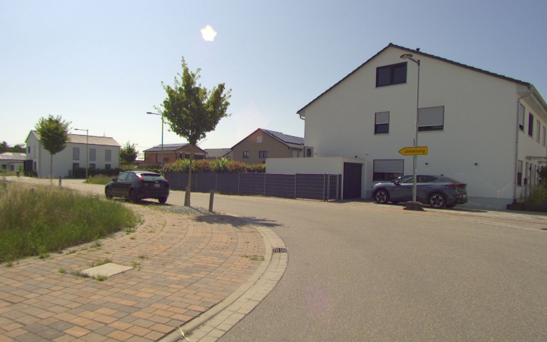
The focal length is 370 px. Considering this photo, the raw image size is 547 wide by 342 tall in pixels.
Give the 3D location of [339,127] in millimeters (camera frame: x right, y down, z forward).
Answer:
(4455, -2787, 25261)

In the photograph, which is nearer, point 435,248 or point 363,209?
point 435,248

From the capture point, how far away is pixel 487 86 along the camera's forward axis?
19.7 meters

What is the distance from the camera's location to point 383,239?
9193mm

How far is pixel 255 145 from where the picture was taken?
6793cm

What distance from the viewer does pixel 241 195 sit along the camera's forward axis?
23.8 m

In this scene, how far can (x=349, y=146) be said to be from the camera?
2478cm

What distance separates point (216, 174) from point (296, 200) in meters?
8.97

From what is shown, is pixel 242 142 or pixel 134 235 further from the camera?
pixel 242 142

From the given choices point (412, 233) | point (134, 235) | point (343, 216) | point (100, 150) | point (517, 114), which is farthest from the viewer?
point (100, 150)

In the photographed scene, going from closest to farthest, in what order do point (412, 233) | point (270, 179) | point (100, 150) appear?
point (412, 233) → point (270, 179) → point (100, 150)

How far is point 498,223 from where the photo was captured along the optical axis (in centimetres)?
1224

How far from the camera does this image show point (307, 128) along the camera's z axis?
2697 centimetres

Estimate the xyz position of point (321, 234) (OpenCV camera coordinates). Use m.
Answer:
(1.26, 1.62, 9.80)

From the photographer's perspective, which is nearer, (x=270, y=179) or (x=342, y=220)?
(x=342, y=220)

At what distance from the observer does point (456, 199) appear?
56.2 ft

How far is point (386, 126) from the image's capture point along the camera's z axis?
23.3 m

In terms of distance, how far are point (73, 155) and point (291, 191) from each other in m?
55.5

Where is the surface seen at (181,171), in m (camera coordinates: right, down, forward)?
(-7.72, 0.01, 30.43)

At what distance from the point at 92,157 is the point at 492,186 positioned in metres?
64.3

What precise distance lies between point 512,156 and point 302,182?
10518 mm

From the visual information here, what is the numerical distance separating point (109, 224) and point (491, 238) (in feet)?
30.5

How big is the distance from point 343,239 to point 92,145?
67.0 meters
